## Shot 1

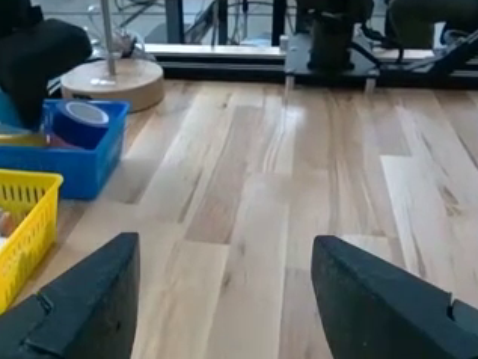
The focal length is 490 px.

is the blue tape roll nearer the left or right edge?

left

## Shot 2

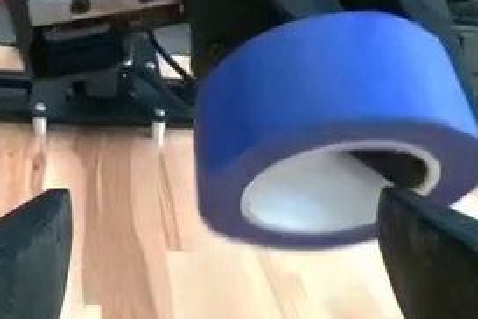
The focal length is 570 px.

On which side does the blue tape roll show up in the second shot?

right

